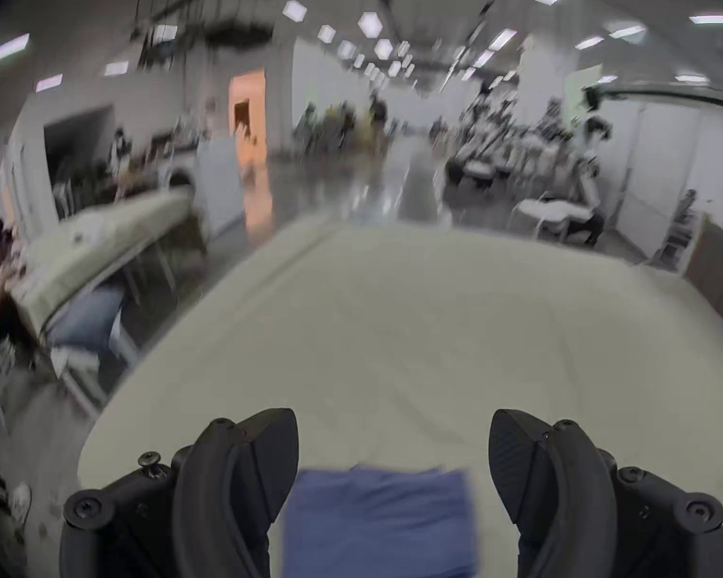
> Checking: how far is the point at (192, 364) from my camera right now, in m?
0.505 metres
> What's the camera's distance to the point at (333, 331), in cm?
58.5 centimetres
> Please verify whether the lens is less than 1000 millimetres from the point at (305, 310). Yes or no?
Yes
